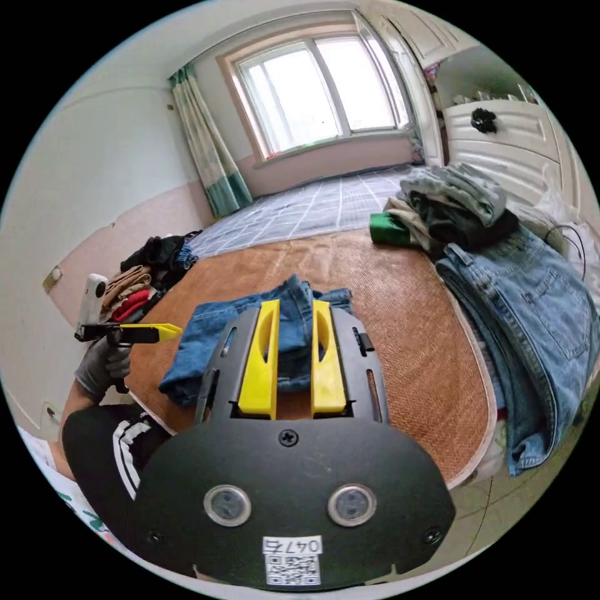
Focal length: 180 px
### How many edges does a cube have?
Twelve edges

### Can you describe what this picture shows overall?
A gripper with yellow jaws is held over a bed where clothing is laid out and piled up in a bedroom.

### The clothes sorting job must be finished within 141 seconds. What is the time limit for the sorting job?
The time limit is 141 seconds.

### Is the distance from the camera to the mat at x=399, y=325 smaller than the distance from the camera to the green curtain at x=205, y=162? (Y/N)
Y

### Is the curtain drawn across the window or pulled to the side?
The curtain is pulled to the side.

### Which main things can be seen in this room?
Jeans, piles of clothes, bed, mat, window, curtain, grippers

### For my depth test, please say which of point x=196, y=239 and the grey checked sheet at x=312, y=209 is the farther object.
point x=196, y=239

